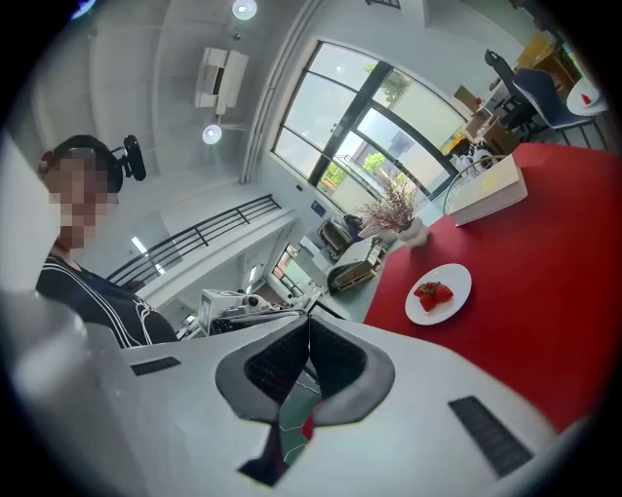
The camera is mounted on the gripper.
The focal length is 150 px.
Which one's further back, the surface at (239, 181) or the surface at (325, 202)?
surface at (239, 181)
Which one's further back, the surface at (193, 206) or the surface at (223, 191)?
surface at (223, 191)
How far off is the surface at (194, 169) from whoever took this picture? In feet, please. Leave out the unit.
12.4
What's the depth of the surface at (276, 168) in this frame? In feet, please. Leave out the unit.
13.5
